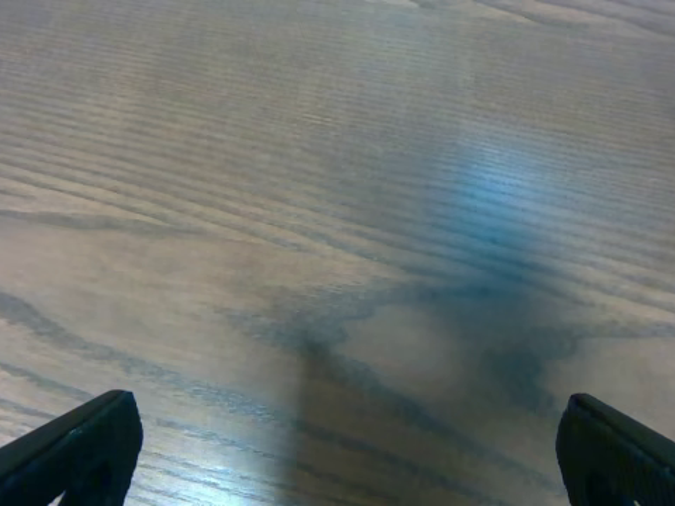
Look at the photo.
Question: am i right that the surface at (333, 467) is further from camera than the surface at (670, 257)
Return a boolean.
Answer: False

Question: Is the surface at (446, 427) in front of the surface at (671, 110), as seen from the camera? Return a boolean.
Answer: True

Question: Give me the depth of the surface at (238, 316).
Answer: Roughly 8.2 in.

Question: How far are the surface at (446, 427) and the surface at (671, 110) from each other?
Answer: Roughly 8.5 in.

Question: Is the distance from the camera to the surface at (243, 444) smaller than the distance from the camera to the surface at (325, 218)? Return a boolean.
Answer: True

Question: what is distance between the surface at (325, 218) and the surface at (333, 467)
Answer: Roughly 4.4 in.

